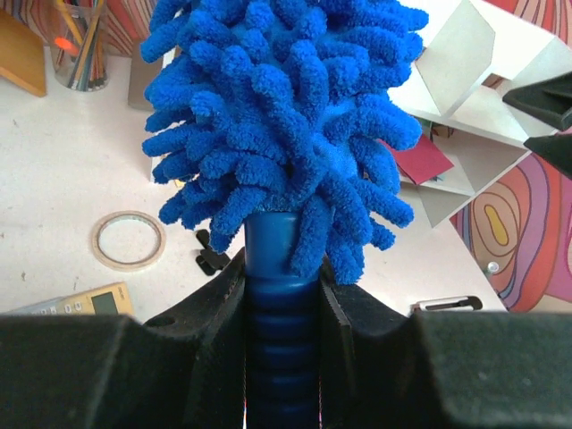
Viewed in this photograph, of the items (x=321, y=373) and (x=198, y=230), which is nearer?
(x=321, y=373)

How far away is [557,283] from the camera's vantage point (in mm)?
666

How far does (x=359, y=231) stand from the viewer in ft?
0.320

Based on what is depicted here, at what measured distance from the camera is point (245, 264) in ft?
0.375

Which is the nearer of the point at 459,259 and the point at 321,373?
the point at 321,373

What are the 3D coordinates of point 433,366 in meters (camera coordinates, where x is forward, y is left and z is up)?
(0.035, -0.015, -0.015)

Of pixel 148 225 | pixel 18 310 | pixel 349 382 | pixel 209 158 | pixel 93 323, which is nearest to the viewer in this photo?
pixel 93 323

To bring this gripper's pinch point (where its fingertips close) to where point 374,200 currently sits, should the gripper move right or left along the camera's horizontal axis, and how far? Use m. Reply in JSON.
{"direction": "right", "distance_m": 0.028}

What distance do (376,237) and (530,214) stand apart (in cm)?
74.7

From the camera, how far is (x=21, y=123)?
1.728 feet

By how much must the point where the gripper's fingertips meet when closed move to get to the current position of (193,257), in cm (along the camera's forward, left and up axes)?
(35.5, 13.1, -4.5)

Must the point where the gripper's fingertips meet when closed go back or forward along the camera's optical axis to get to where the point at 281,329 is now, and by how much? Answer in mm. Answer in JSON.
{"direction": "back", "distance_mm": 48}

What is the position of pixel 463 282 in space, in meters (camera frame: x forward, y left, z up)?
(0.683, -0.347, -0.134)

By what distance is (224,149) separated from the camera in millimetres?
97

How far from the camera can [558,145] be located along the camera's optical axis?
40.6 centimetres

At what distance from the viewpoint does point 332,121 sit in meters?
0.101

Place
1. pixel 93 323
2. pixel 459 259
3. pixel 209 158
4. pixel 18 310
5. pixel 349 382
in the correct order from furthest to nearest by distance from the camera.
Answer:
pixel 459 259, pixel 18 310, pixel 209 158, pixel 349 382, pixel 93 323

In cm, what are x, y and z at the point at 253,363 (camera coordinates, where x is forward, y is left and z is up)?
(10.4, 1.0, -4.4)

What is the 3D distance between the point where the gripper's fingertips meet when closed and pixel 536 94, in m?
0.339

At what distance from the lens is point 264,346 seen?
4.01 inches

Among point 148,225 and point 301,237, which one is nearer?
point 301,237

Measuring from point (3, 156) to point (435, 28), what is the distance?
2.139 feet

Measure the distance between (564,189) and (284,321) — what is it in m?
0.755

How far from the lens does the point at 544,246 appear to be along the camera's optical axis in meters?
0.679

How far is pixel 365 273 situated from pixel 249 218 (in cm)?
53.0

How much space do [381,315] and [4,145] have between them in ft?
1.992

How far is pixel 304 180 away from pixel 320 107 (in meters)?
0.020
